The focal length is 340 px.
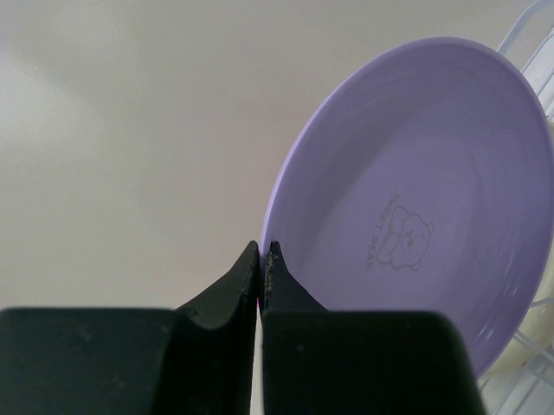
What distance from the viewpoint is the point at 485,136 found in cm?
18.6

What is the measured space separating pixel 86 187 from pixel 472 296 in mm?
334

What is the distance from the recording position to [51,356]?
3.1 cm

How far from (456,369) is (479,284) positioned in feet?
0.710

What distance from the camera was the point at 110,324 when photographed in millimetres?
33

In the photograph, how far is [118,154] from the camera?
327 millimetres

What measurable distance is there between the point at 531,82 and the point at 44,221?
1.941 feet

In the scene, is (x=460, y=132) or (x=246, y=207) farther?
(x=246, y=207)

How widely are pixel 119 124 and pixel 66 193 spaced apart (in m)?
0.083

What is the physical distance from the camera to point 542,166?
197 mm

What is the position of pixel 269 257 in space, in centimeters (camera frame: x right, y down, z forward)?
(-0.3, 1.7, 12.5)

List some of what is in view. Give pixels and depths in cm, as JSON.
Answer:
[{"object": "purple plate", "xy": [415, 199], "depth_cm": 18.3}]

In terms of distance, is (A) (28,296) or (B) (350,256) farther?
(A) (28,296)

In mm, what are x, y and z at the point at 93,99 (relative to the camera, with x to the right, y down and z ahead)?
(-170, -103, 312)

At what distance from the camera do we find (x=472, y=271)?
21.1cm

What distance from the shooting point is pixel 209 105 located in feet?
1.133

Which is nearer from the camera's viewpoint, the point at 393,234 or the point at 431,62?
the point at 431,62

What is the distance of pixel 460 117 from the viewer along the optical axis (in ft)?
0.577
